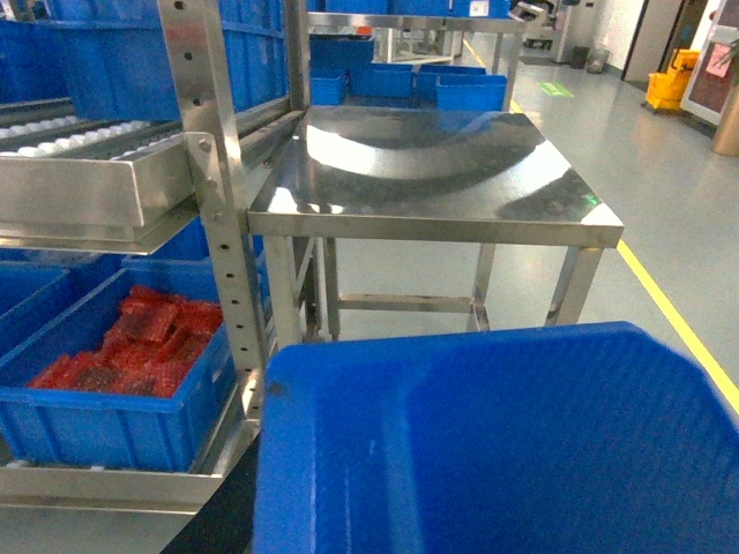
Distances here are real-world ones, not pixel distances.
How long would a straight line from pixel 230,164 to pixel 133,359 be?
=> About 54.1 centimeters apart.
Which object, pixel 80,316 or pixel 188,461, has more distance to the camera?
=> Pixel 80,316 sits farther back.
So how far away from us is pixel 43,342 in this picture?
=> Approximately 87.3 centimeters.
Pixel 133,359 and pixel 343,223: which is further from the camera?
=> That would be pixel 133,359.
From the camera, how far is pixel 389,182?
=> Estimated at 79.0 centimeters.
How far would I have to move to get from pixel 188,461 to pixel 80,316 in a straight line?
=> That's roughly 41.1 centimeters.
